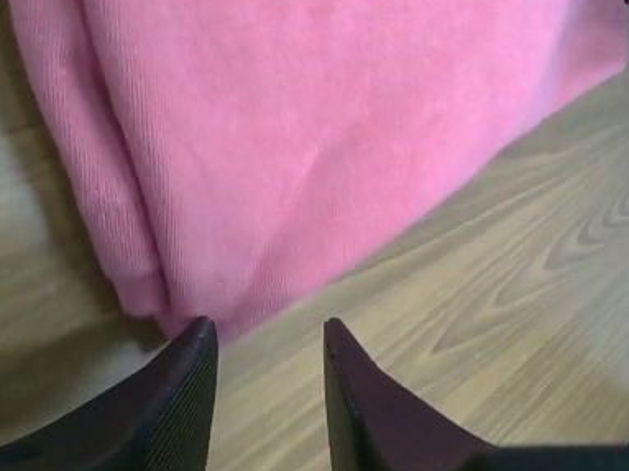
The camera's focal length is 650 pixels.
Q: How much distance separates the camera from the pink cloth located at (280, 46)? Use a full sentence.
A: Relative to the camera, the pink cloth sits at a depth of 15.6 centimetres.
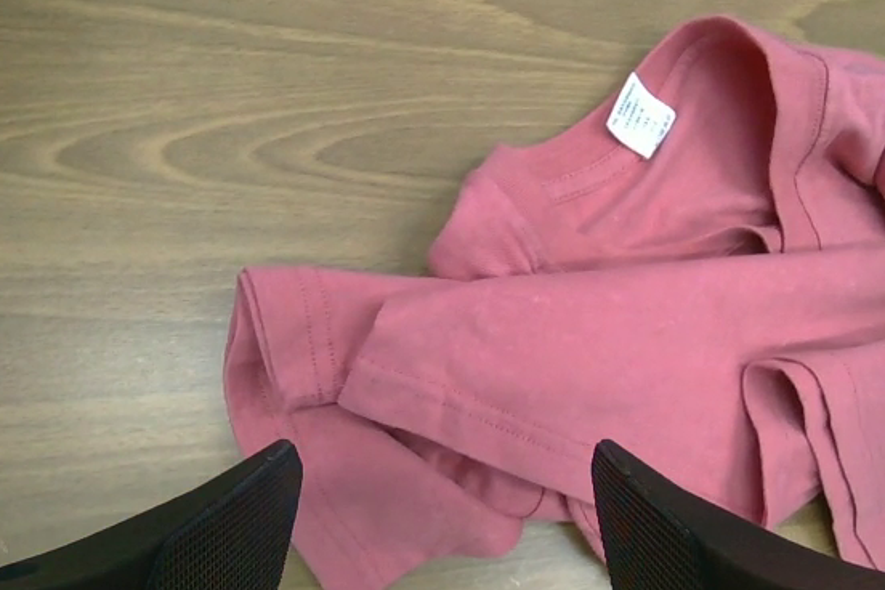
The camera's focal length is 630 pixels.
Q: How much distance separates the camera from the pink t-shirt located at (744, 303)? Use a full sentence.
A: Relative to the camera, the pink t-shirt sits at a depth of 26.3 centimetres.
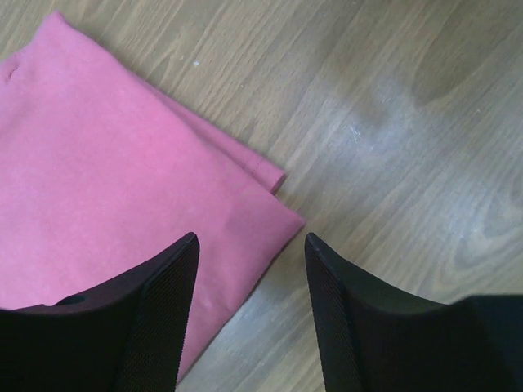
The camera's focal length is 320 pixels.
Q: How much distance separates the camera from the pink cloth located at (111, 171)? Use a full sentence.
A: Relative to the camera, the pink cloth sits at a depth of 18.9 centimetres.
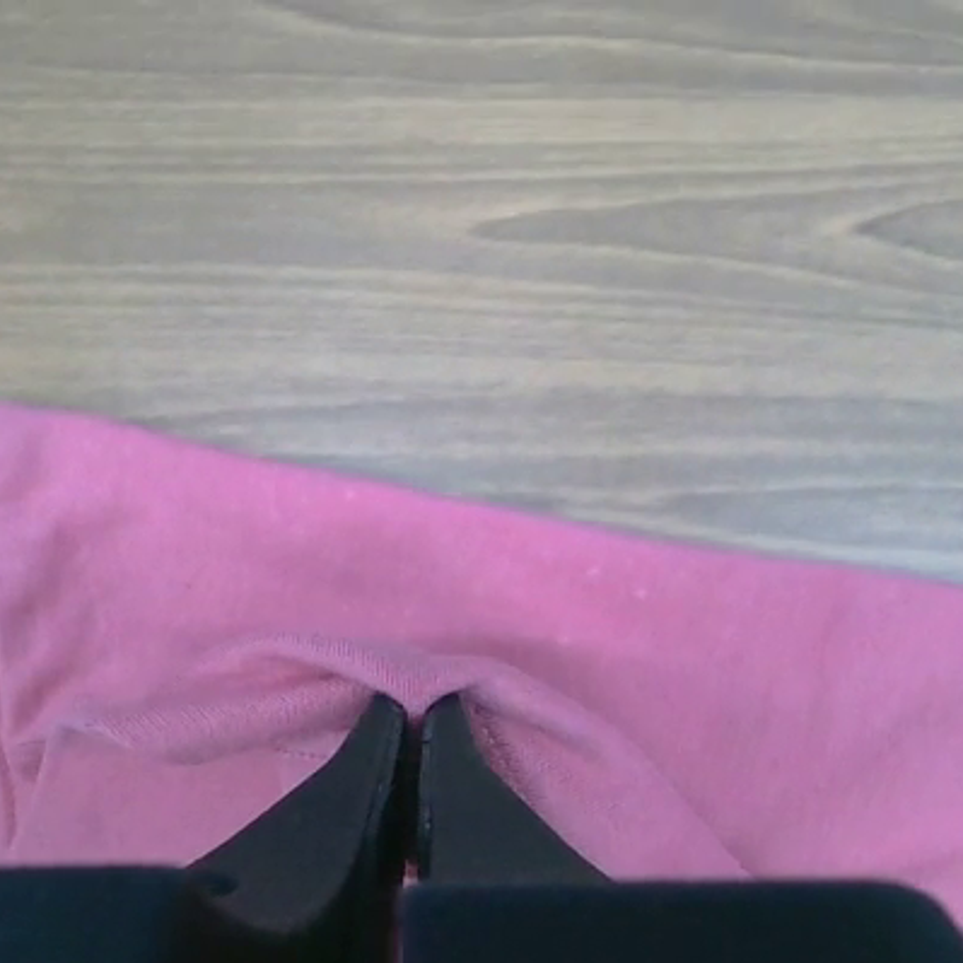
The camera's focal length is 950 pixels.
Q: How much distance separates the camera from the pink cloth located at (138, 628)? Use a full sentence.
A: Relative to the camera, the pink cloth sits at a depth of 23.8 centimetres.
